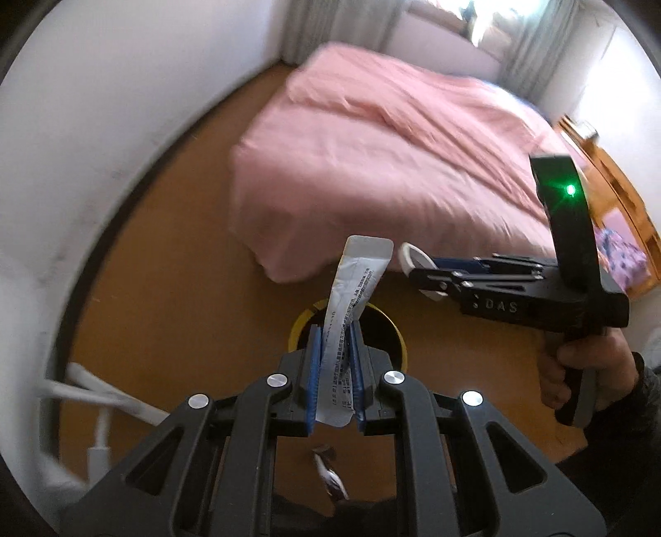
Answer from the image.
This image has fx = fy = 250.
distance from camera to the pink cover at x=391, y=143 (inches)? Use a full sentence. The estimated depth of the pink cover at x=391, y=143 from the camera is 25.9 in.
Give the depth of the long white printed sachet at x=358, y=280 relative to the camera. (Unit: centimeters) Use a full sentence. The distance from the camera to the long white printed sachet at x=358, y=280 is 13.4 cm.
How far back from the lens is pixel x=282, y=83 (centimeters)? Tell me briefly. From the lens, pixel x=282, y=83 is about 176.8 cm away.
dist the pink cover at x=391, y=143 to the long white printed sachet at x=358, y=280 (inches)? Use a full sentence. The pink cover at x=391, y=143 and the long white printed sachet at x=358, y=280 sit about 25.9 in from each other.
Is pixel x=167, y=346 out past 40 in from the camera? no
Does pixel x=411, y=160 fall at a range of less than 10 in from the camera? no
